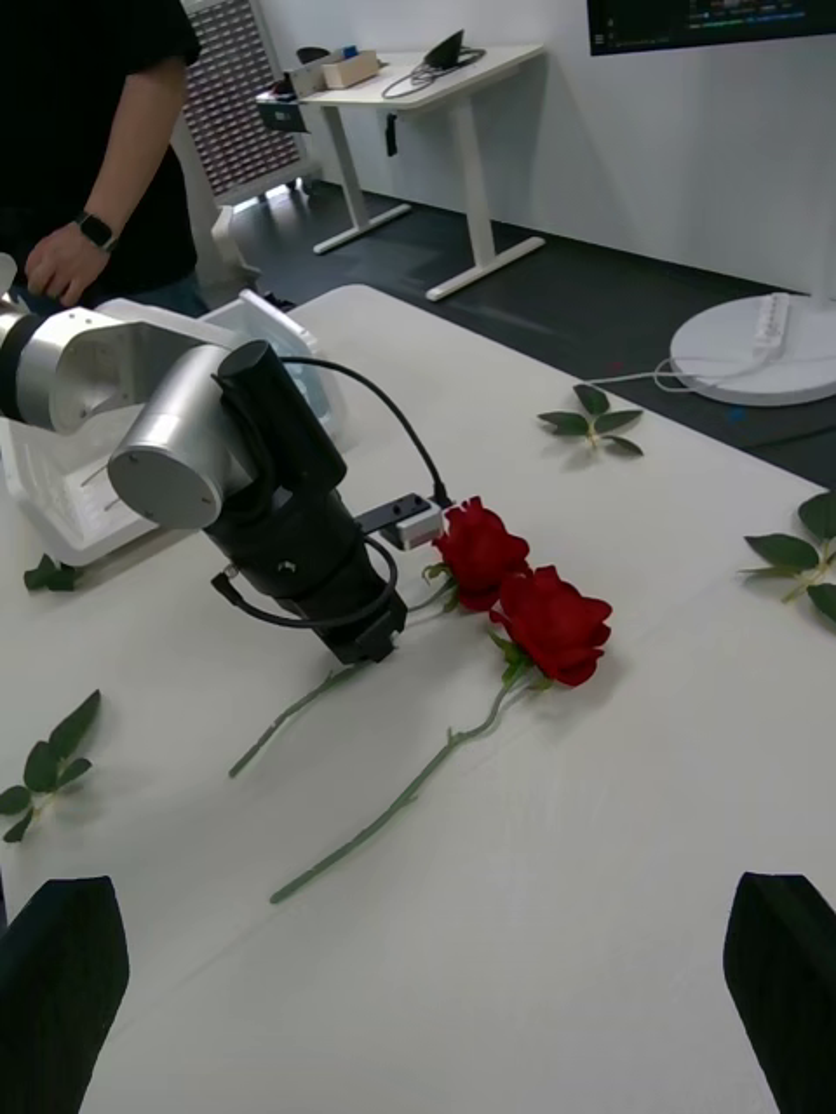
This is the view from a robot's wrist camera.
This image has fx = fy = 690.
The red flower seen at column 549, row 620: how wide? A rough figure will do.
Around 9 cm across.
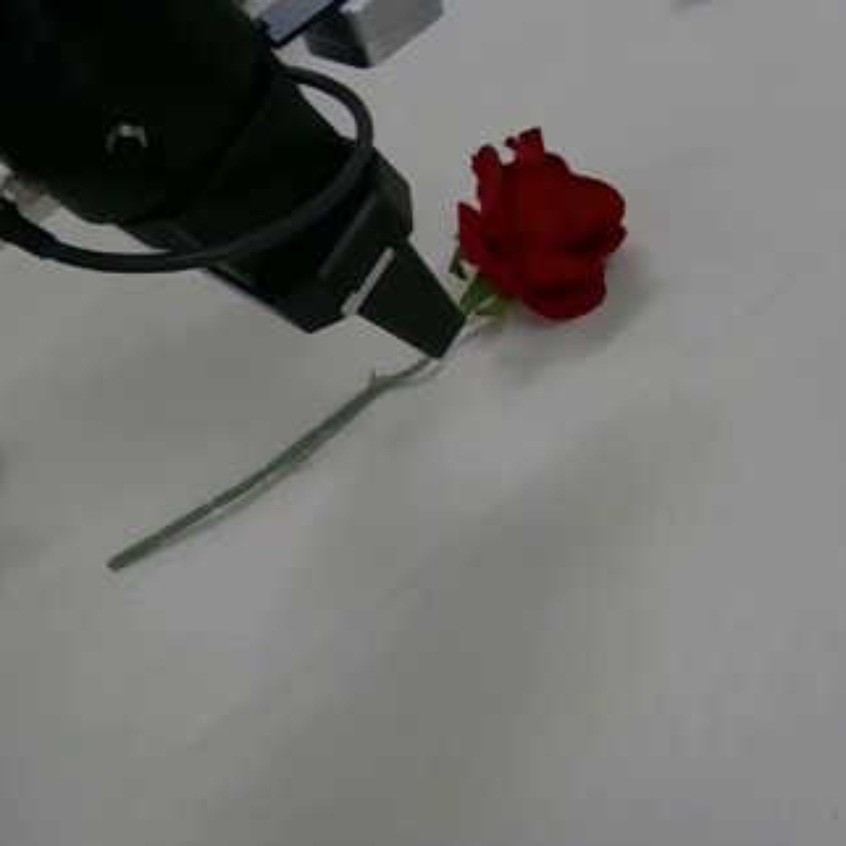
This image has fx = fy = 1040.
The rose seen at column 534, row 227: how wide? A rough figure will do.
Around 8 cm across.
